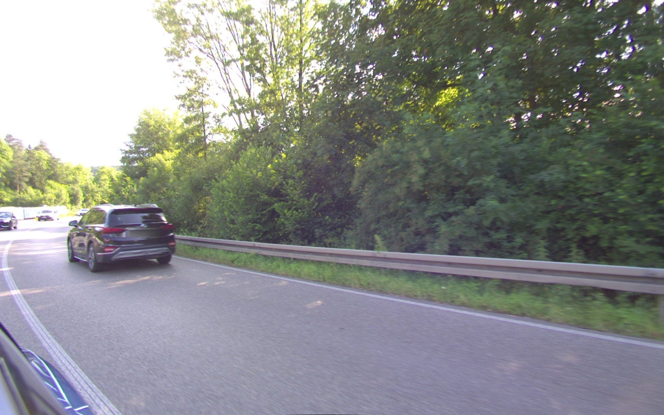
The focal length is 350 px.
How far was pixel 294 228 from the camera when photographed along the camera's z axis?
10182mm

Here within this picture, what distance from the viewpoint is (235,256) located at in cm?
978

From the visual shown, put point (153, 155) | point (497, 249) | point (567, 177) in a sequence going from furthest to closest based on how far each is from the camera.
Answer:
1. point (153, 155)
2. point (497, 249)
3. point (567, 177)

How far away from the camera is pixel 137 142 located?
121ft

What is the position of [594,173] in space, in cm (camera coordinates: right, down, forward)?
(443, -52, 571)

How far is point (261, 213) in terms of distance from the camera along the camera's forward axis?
11929mm

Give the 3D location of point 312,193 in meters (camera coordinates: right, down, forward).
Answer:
(-0.48, -0.42, 11.91)

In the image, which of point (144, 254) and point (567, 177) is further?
point (144, 254)

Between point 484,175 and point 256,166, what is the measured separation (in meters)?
7.77

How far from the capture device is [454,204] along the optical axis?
7.34 metres

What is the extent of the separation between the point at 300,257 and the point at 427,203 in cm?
318

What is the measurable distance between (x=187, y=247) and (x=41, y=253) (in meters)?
9.55

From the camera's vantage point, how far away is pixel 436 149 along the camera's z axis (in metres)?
7.59

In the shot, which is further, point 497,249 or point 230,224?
point 230,224

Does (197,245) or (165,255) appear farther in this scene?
(197,245)

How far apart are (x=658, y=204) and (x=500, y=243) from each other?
96.5 inches

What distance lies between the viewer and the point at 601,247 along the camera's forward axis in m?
6.53

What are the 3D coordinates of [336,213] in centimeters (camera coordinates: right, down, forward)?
(37, 28, 1308)

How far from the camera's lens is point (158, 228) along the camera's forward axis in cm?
754

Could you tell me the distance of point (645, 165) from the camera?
594 cm

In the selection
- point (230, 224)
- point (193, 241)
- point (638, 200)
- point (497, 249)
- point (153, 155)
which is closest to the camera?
point (638, 200)

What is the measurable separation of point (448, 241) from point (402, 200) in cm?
148

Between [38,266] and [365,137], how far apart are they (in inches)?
398
